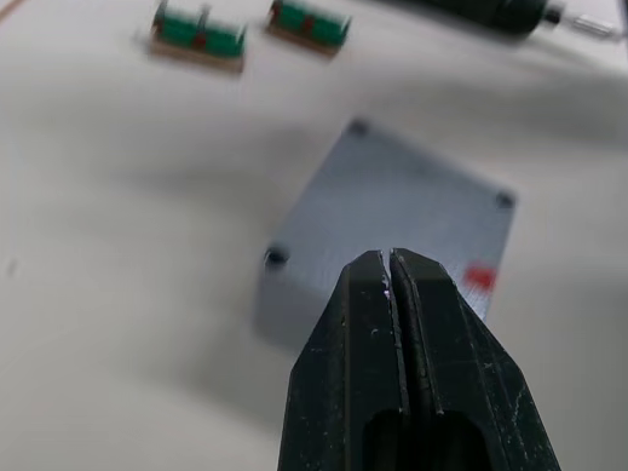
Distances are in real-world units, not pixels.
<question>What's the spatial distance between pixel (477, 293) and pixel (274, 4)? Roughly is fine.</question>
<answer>about 21 centimetres</answer>
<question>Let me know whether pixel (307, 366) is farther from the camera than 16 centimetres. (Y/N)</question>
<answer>N</answer>
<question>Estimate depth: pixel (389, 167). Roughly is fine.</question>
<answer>about 17 centimetres</answer>
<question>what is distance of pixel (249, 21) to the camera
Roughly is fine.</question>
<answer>about 29 centimetres</answer>
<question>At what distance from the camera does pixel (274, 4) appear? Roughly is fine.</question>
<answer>about 28 centimetres</answer>
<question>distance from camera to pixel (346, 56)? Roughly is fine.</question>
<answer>about 29 centimetres</answer>
